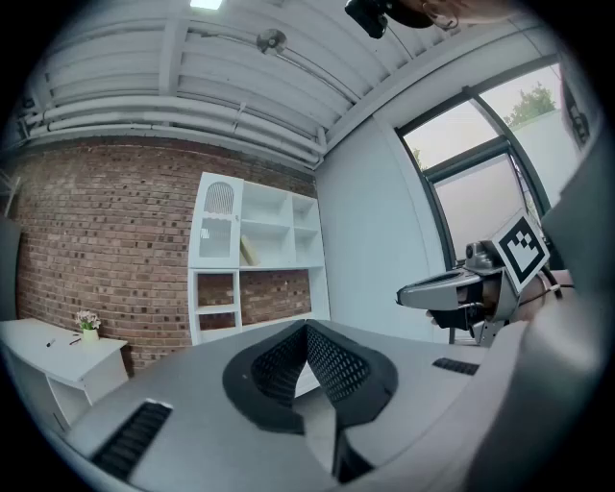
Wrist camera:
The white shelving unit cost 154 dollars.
how far away is point (334,118) from the camera in this shot
I need it in centimeters.
=> 143.8
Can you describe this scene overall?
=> This is a fisheye view of a room with exposed pipes along a white ceiling, a tall white shelving unit and a white desk with a small pot of flowers. A dark gripper fills the foreground, and another gripper-like device with a black-and-white square marker is on the right. Large dark-framed windows let in light on the right side.
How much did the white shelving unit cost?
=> The white shelving unit cost 154 dollars.
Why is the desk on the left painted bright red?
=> The desk on the left isn't red; it is white.
Compute the depth of the point at (247,252) in camera coordinates. I need it in centimeters.
=> 93.3
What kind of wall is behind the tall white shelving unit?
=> A brick wall
